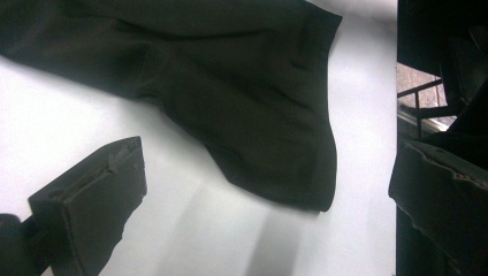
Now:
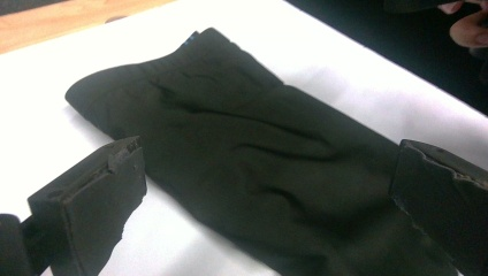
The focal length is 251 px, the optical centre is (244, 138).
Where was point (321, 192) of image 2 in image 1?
[177, 30]
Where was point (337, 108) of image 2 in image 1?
out of view
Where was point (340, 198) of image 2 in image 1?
[199, 34]
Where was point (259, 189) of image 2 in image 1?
[97, 30]
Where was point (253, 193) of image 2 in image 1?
[89, 34]
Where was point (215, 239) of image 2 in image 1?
[38, 78]
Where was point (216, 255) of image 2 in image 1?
[39, 92]
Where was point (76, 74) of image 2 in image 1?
out of view
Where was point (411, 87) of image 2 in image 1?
out of view
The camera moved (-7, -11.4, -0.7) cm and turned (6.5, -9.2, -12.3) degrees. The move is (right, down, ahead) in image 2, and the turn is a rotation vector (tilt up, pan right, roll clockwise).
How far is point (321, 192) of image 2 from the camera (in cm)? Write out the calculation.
Match in image 1: (177, 30)
Lens distortion: small
With the camera's turn undone = (177, 30) rotated by (-6.5, 9.2, 12.3) degrees = (240, 57)
Parallax in y = 57 − 192 = -135 px
Pixels from centre = 57 − 138 = -81 px
Depth = (focal length × move down − pixels from centre × move ahead) ÷ parallax = (251 × (-11.4) − (-81) × (-0.7)) ÷ (-135) = (-2861.4 − 56.7) ÷ (-135) = -2918.1 ÷ (-135) = 21.6 cm
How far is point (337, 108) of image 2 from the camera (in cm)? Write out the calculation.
Match in image 1: out of view, so can't triangulate
Depth by eye ≈ 29.3 cm
